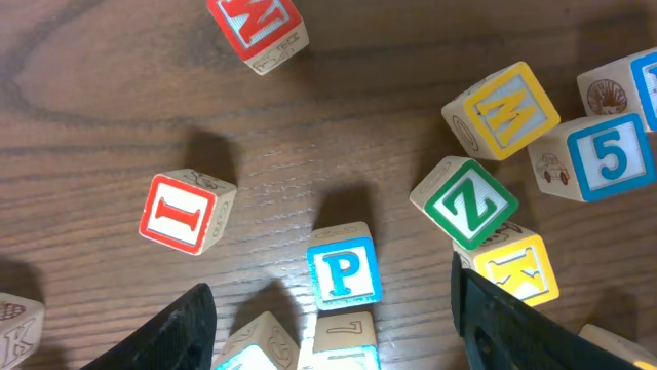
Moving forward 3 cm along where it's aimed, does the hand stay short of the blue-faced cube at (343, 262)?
yes
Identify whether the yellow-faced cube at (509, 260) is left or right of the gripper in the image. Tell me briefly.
My answer: right.
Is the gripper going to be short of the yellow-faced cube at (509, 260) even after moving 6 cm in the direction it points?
no
